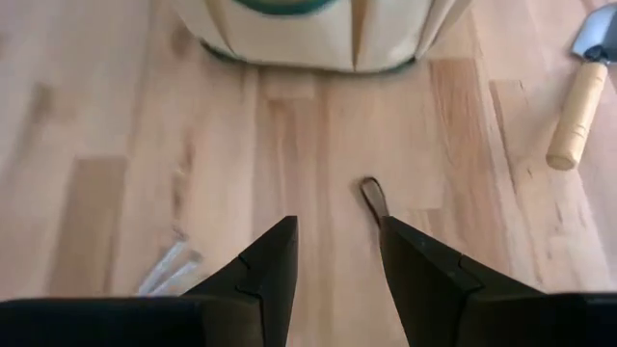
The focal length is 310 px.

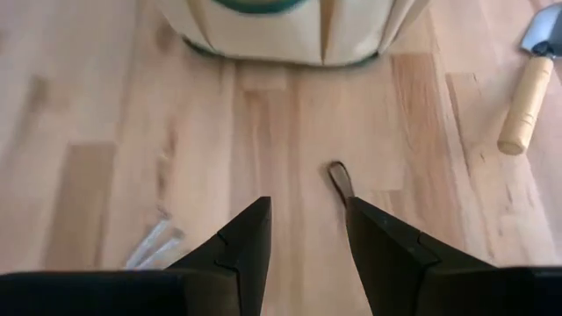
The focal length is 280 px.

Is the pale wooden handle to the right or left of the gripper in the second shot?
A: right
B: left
A
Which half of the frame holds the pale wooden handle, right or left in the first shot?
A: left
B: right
B
